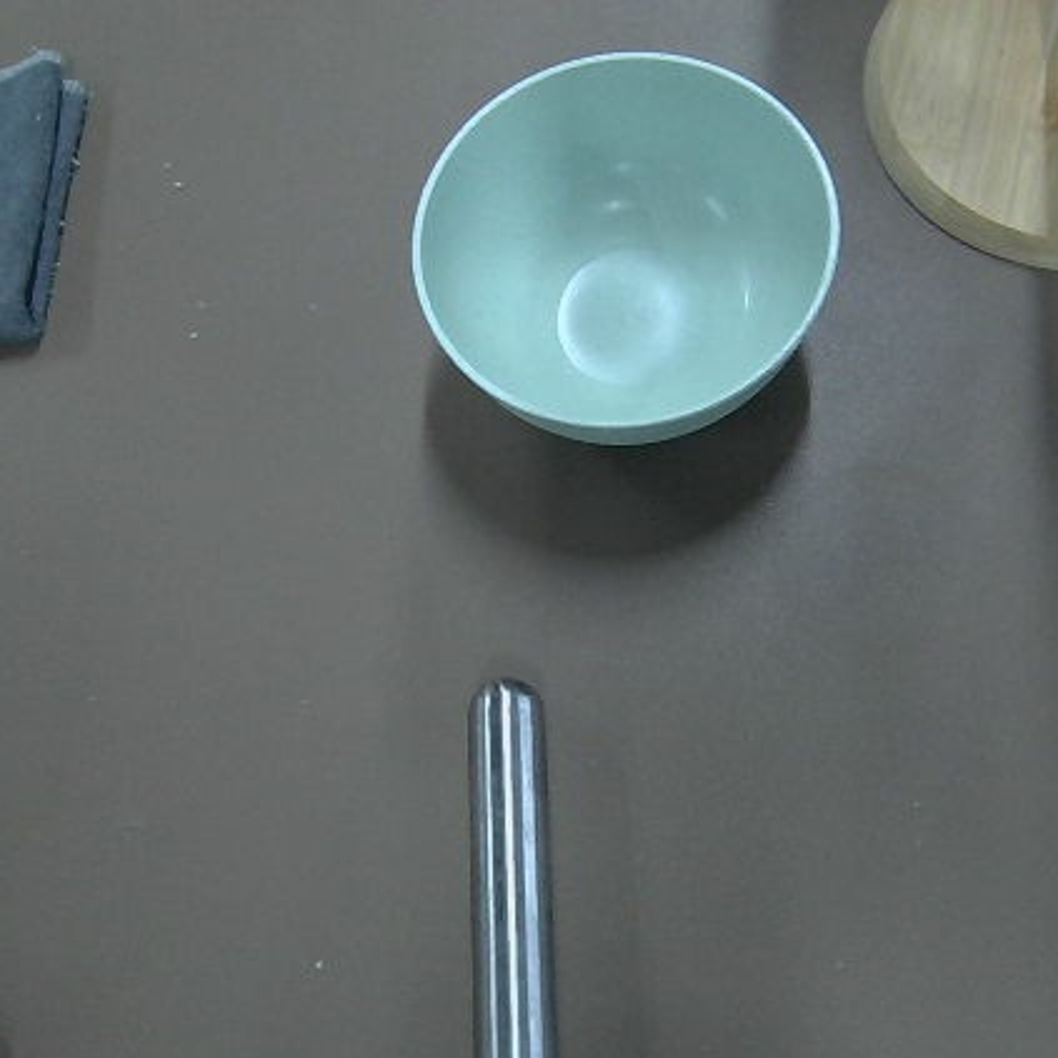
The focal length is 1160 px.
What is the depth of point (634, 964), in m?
0.356
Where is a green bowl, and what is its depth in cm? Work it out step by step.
Location: (626, 226)
Edge pixels: (494, 395), (758, 88)
Size in pixels = sqrt((758 - 494)^2 + (395 - 88)^2) = 405 px
Actual size: about 13.0 cm
Depth = focal length * actual size / size in pixels = 1160 * 13.0 / 405 = 37.2 cm
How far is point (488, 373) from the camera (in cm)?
37.7
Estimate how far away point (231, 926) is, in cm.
37.3
